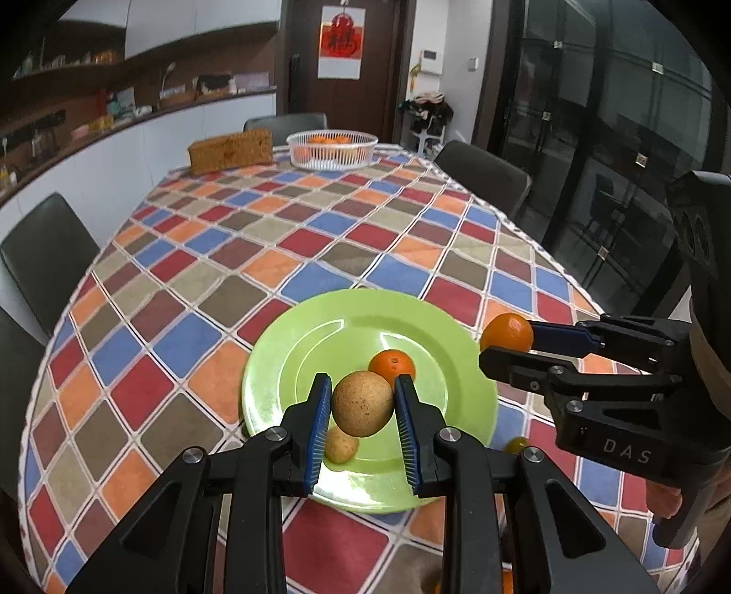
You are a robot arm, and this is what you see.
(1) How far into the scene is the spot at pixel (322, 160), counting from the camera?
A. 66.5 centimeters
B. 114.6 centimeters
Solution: A.
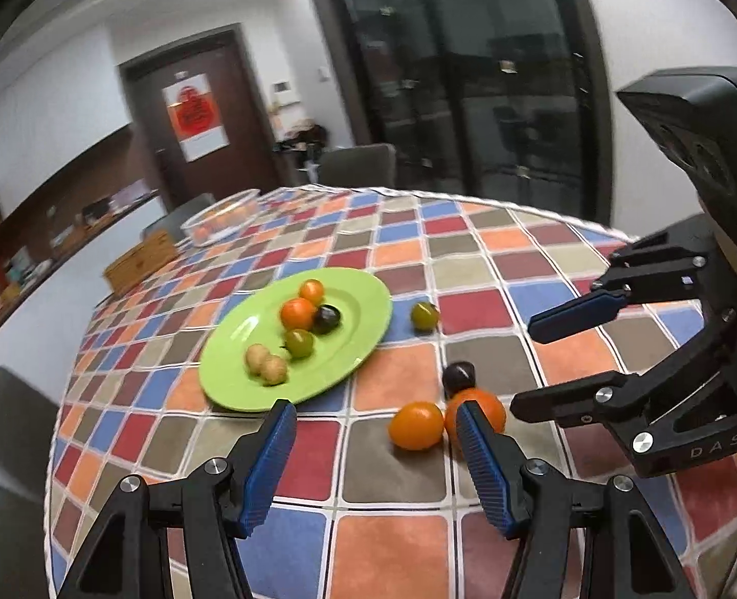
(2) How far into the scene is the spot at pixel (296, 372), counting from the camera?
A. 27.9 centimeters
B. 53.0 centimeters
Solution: A.
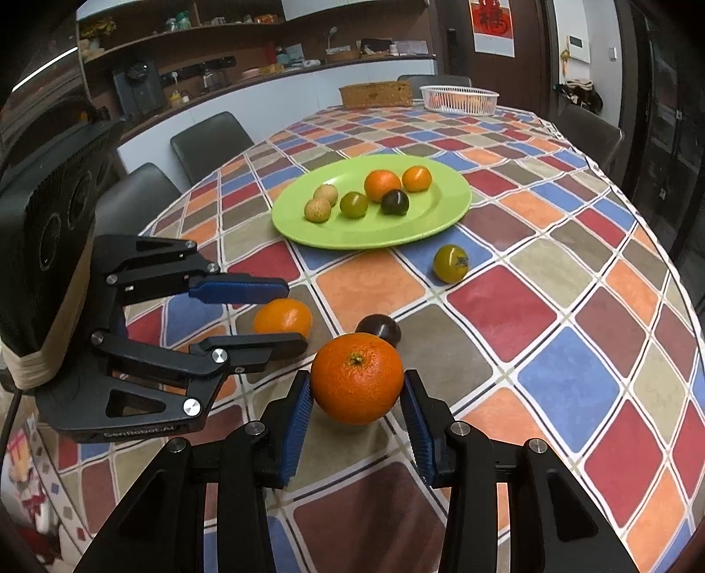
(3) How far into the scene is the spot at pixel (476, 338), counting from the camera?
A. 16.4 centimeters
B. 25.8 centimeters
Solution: A.
